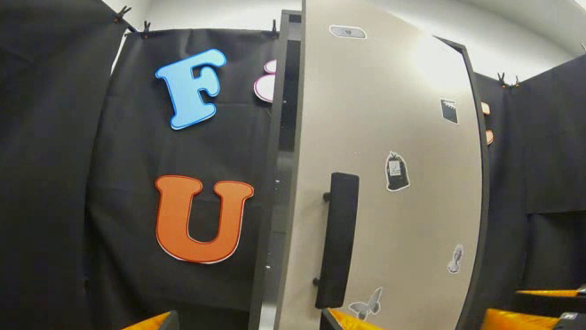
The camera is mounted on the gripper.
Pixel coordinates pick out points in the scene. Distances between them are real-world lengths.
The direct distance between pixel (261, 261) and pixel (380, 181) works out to 20 centimetres.
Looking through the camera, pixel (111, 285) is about 71 centimetres away.
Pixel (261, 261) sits 36 centimetres from the camera.
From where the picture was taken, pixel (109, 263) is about 73 centimetres away.
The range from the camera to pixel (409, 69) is 39 centimetres.
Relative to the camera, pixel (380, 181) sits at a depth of 33 centimetres.
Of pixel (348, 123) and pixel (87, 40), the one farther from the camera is pixel (87, 40).
